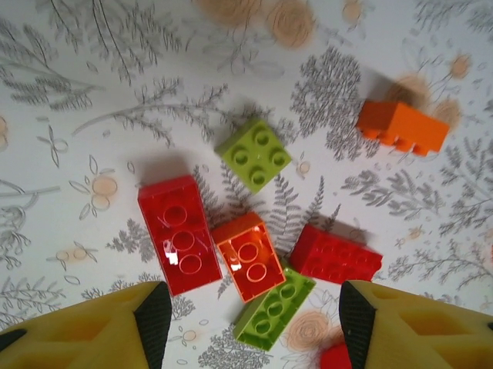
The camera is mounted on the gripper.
If only the left half of the picture were kept, would the red lego at <172, 207> be cropped out? no
Compared with the red lego at <172, 207>, which side edge of the frame is the green brick at <254, 153> closer to, left or right? right
